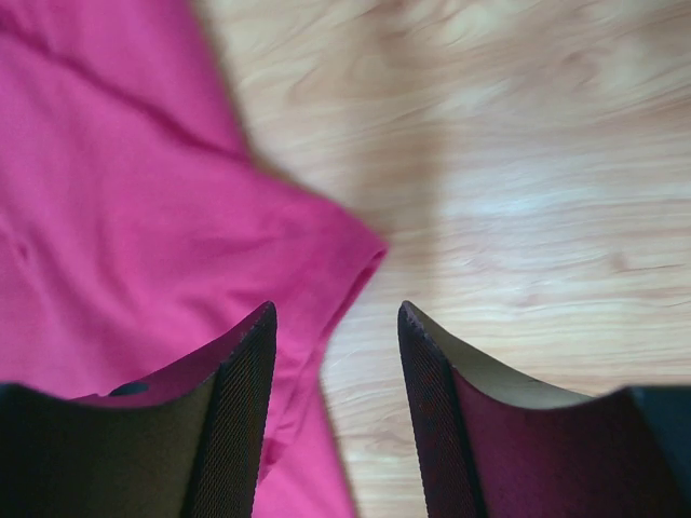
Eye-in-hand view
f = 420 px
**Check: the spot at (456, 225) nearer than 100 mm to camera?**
no

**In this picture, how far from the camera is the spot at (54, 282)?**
The depth at the spot at (54, 282) is 191 mm.

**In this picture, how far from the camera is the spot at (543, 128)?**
Seen from the camera, the spot at (543, 128) lies at a depth of 153 mm.

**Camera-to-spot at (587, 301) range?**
The camera sees the spot at (587, 301) at a depth of 172 mm.

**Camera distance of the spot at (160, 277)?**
In camera coordinates, the spot at (160, 277) has a depth of 188 mm.

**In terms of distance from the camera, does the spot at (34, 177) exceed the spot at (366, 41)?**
yes

